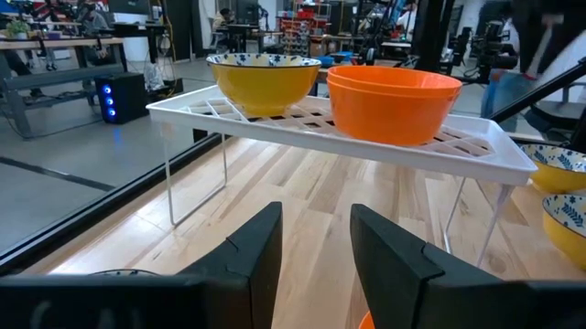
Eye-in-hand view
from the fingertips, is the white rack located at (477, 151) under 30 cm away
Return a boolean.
True
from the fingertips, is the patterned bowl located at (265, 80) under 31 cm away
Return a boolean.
True
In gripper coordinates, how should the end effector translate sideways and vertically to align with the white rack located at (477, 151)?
15.1 cm right and 2.0 cm down
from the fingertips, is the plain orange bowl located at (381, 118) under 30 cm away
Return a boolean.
True
